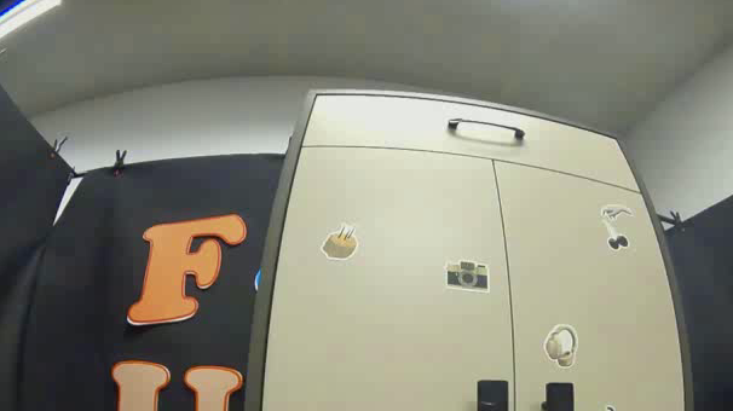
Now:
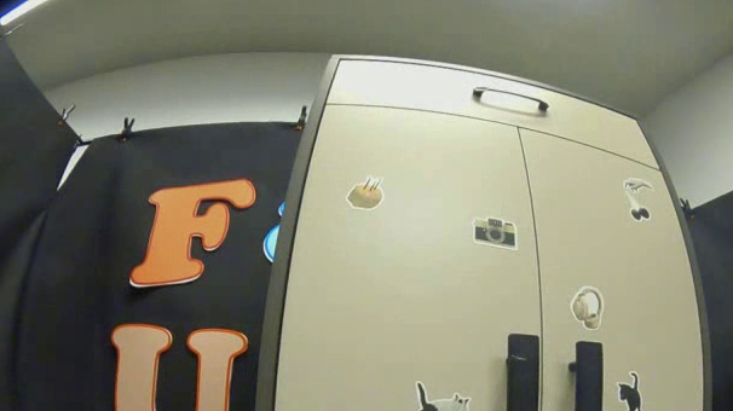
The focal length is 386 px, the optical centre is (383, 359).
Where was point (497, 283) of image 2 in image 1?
[469, 327]
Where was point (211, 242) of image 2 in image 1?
[204, 280]
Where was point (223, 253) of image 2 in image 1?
[216, 291]
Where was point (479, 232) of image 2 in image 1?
[451, 277]
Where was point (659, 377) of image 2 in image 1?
[635, 409]
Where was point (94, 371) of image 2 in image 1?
[97, 406]
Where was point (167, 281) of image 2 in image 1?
[163, 319]
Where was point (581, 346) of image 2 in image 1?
[551, 387]
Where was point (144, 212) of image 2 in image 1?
[139, 248]
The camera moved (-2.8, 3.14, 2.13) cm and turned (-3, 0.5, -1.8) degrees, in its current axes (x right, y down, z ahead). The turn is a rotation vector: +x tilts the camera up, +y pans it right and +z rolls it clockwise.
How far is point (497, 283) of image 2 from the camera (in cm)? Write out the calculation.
Same point in image 1: (469, 327)
Lens distortion: too large to triangulate
Depth ≈ 37.2 cm
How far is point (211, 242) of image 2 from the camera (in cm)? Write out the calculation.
Same point in image 1: (204, 280)
Lens distortion: too large to triangulate
Depth ≈ 78.3 cm
